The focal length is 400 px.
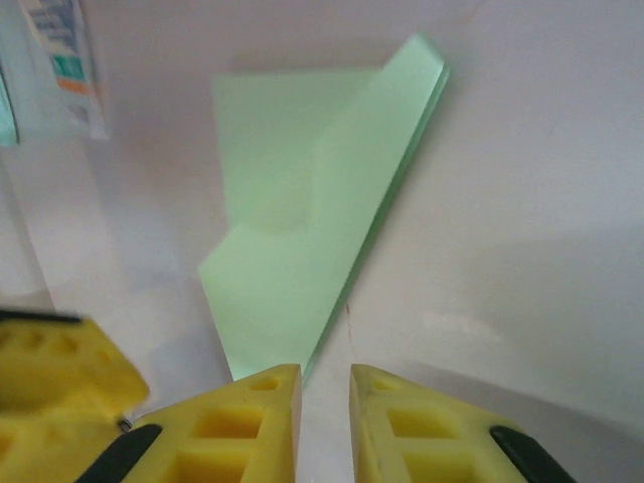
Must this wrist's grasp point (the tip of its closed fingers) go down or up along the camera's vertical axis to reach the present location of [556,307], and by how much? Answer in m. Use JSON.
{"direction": "up", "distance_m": 0.019}

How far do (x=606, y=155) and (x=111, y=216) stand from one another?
30.2 cm

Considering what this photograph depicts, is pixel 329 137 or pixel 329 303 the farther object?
pixel 329 303

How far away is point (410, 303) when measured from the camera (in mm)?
113

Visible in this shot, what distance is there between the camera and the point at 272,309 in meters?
0.167

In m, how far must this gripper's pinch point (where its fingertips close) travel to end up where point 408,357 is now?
0.036

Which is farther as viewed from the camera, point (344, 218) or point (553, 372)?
point (344, 218)

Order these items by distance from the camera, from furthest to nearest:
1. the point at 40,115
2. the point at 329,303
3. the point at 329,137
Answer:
the point at 40,115
the point at 329,303
the point at 329,137

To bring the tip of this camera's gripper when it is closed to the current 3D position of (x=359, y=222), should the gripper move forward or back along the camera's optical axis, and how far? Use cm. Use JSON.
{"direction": "forward", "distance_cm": 2.5}

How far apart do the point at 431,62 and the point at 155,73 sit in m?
0.143

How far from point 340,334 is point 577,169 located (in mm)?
90

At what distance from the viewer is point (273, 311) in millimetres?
167

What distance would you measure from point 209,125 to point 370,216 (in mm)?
86

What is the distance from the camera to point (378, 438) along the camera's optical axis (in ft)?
0.199

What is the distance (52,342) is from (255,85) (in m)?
0.114

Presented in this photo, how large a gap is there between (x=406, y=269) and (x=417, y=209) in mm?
18

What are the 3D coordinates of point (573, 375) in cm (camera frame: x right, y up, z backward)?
(5.6, -3.0, -8.6)

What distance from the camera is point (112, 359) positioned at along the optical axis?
13.4 centimetres

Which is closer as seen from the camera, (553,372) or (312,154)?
(553,372)

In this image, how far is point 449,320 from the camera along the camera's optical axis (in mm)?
106

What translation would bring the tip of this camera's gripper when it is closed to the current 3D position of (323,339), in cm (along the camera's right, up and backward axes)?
(0.0, -0.3, -5.4)

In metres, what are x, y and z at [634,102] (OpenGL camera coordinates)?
(0.053, 0.024, -0.067)

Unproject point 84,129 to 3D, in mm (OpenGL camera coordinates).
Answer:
(-168, 80, -278)

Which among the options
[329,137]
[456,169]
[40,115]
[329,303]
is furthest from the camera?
[40,115]

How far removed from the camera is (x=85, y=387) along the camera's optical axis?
133 mm

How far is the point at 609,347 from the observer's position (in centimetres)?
8.0

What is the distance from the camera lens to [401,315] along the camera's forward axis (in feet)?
0.383
